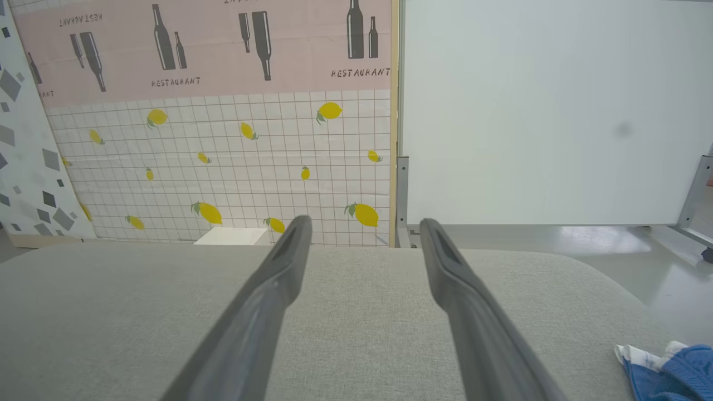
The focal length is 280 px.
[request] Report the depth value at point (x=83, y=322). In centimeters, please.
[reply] From the lens, point (x=83, y=322) is about 31.1 cm away.
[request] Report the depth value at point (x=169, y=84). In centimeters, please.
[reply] From the lens, point (x=169, y=84) is about 85.9 cm away.
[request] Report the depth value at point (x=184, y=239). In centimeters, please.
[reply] From the lens, point (x=184, y=239) is about 108.7 cm away.
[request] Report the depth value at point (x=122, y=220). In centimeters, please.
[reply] From the lens, point (x=122, y=220) is about 108.1 cm away.
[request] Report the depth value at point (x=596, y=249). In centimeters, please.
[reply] From the lens, point (x=596, y=249) is about 109.5 cm away.
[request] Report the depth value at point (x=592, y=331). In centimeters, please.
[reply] From the lens, point (x=592, y=331) is about 29.0 cm away.
